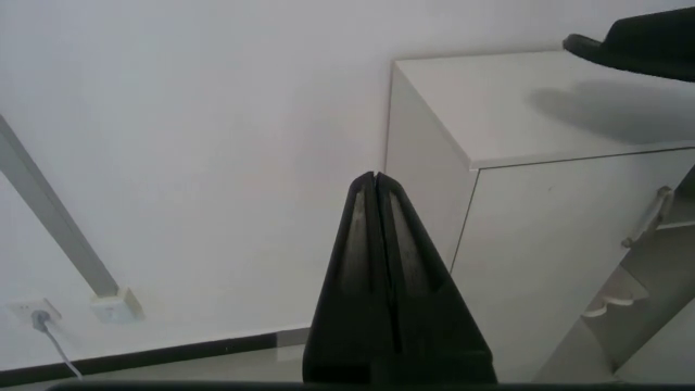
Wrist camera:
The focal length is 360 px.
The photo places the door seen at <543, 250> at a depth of 0.455 m.
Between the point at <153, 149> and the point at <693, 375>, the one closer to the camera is the point at <153, 149>.
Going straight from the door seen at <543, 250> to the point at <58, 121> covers 0.718 m.
